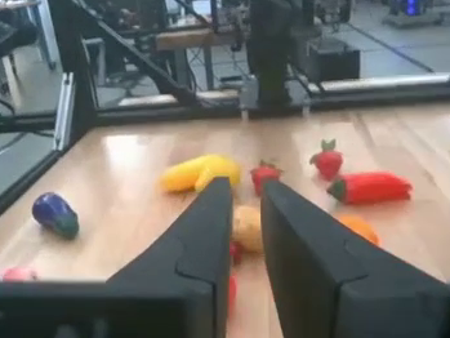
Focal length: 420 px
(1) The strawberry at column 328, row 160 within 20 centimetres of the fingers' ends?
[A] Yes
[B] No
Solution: [B] No
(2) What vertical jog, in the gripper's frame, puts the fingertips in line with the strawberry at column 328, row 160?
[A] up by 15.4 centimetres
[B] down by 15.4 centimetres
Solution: [B] down by 15.4 centimetres
